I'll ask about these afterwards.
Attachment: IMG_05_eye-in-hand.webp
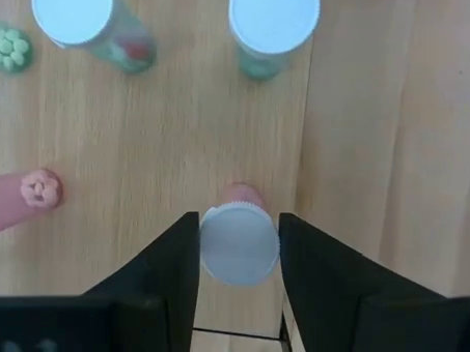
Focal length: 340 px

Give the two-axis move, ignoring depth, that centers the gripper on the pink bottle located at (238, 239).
0.1 cm left, 0.3 cm down
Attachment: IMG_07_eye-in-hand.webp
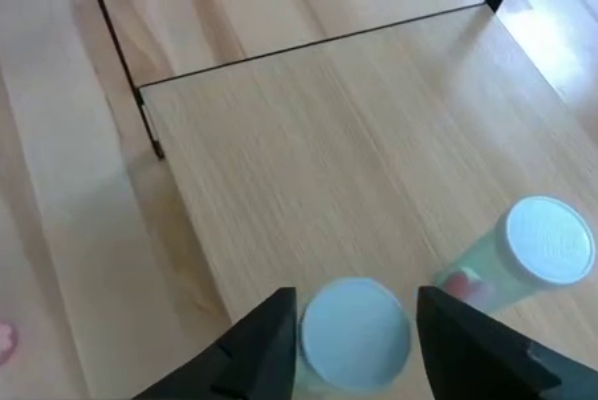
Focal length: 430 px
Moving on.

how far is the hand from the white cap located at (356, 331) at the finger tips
1.2 cm
